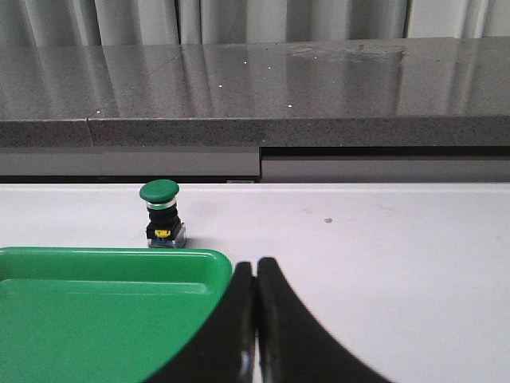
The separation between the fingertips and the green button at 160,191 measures 286 millimetres.
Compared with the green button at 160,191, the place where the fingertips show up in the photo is lower.
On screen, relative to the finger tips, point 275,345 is lower.
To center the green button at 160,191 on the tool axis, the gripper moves 93 millimetres to the left and 72 millimetres down.
